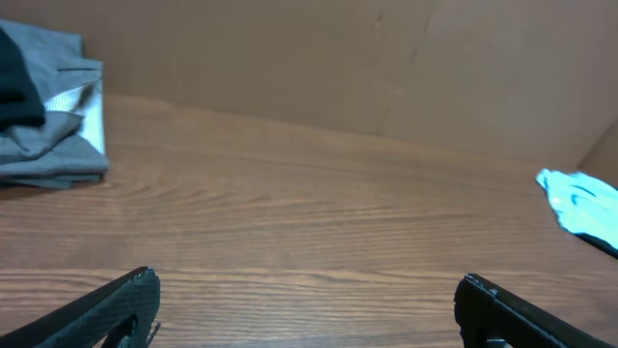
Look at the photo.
Along the gripper's forward direction, how far do the fingertips have left to the black cloth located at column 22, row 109? A rough figure will do.
Answer:
23cm
So is the black cloth left of the fingers, or right of them?
Answer:
left
